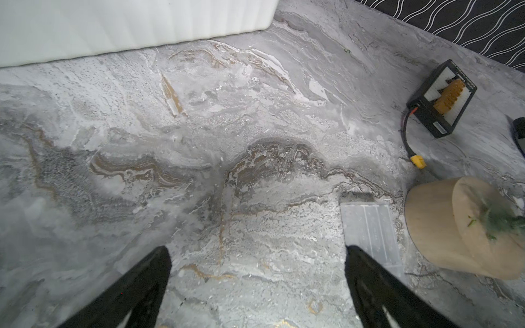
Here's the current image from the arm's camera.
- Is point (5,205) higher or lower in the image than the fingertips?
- Higher
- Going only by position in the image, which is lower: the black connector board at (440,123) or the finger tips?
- The finger tips
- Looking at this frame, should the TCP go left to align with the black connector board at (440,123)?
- Nope
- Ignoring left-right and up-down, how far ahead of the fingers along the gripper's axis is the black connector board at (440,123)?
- 19.8 centimetres
